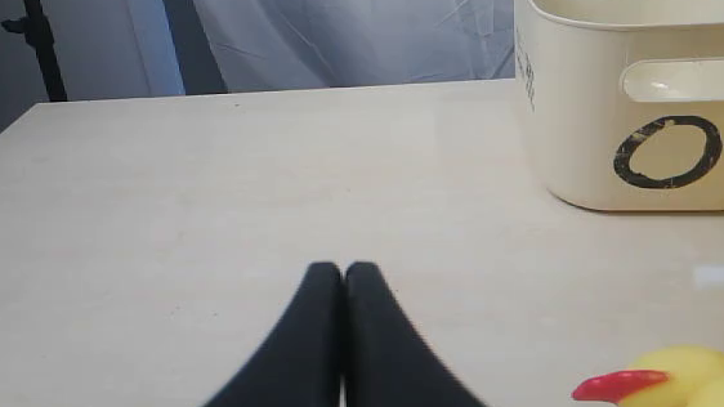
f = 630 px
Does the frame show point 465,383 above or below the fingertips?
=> In the frame, point 465,383 is below the fingertips.
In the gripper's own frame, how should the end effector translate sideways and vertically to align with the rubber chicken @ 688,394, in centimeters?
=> The gripper should go 14.2 cm right and 12.0 cm down.
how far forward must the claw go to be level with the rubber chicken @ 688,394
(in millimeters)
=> Close to 109 mm.
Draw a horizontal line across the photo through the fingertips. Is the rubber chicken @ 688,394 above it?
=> No.
